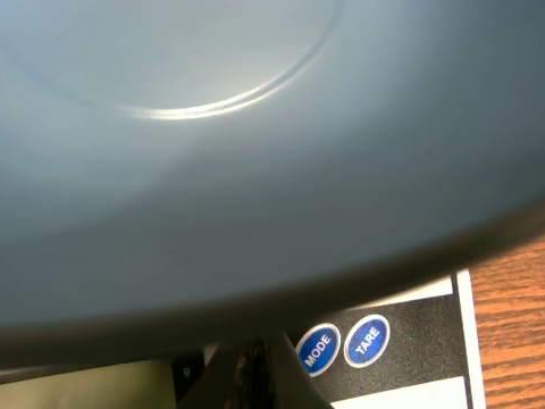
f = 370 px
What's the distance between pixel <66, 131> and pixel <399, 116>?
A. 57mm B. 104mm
B
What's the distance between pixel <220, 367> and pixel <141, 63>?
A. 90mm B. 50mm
A
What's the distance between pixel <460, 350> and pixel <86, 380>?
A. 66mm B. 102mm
B
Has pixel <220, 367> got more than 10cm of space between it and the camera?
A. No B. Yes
A
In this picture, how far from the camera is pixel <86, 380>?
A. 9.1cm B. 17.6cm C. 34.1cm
A
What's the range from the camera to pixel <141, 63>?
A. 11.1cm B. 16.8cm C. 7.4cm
A
